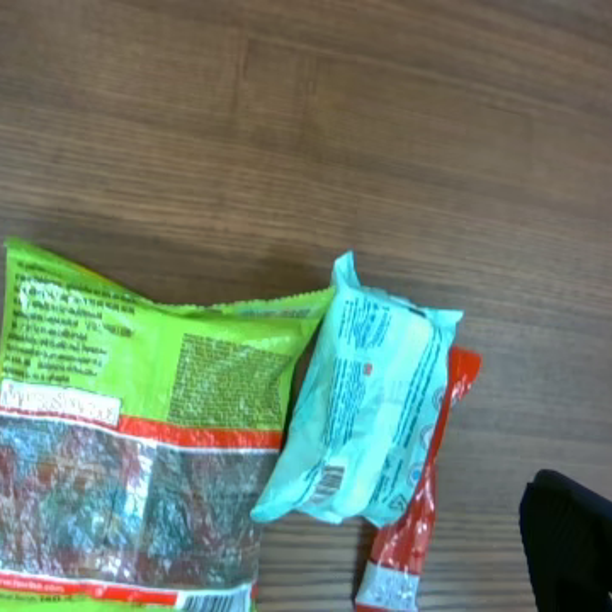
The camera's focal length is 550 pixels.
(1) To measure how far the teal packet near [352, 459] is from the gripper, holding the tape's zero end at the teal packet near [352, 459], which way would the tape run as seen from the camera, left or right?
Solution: Left.
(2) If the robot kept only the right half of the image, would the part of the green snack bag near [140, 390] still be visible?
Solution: No.
